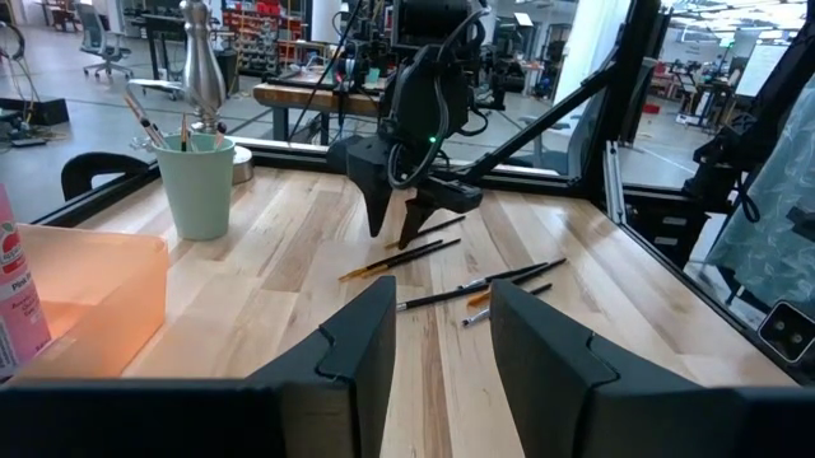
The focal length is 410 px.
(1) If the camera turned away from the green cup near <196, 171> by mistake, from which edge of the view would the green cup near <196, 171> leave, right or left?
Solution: Left
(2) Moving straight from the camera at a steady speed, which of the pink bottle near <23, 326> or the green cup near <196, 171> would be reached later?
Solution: The green cup
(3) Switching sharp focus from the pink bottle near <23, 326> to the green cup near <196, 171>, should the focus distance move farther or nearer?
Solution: Farther
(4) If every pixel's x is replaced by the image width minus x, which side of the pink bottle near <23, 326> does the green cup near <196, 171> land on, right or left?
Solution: Left
